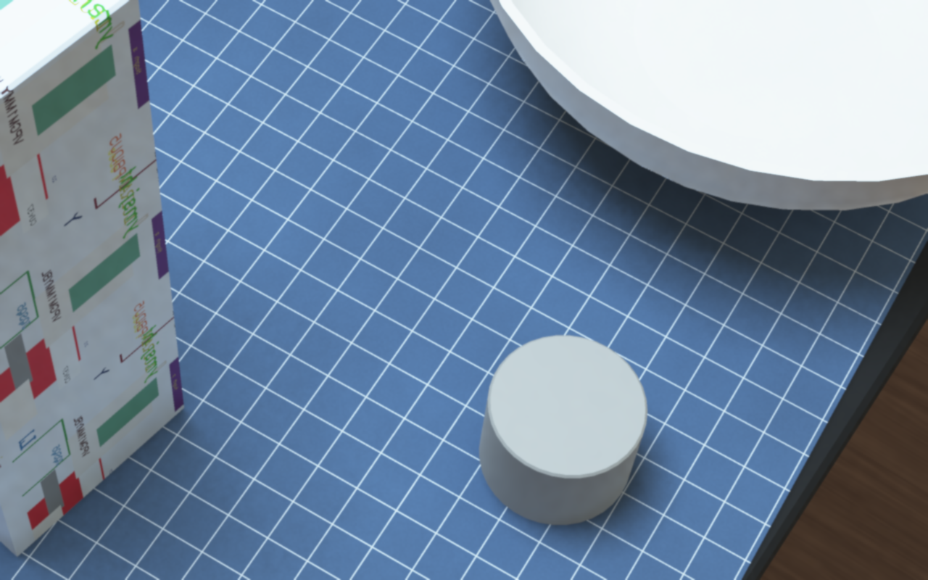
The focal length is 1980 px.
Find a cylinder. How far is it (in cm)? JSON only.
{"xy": [562, 429], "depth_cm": 50.7}
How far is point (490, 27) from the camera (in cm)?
61.0
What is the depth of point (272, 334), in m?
0.550
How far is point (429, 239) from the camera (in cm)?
56.9
